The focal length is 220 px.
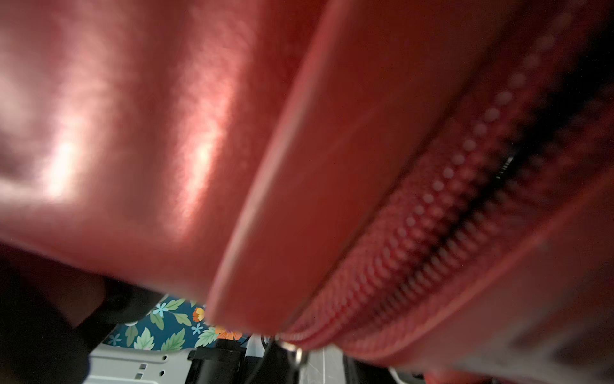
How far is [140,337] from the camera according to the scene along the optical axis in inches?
22.67

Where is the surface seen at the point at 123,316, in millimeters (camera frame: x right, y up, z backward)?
(-88, -55, -95)

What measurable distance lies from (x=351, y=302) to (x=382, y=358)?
0.016 metres

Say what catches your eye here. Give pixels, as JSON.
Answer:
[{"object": "shell", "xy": [165, 132]}, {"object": "zipper", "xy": [449, 215]}]

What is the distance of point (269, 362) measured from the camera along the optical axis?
0.060 metres

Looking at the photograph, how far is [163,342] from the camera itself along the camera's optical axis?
1.966ft

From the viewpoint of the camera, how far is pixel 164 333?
60.4 cm

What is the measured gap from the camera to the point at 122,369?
0.323m

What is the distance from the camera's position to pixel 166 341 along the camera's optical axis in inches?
23.73

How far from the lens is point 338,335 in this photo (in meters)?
0.050

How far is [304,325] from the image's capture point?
0.168ft

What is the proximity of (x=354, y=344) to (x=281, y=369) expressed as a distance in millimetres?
23

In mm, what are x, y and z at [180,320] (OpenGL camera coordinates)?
(-412, -372, -628)
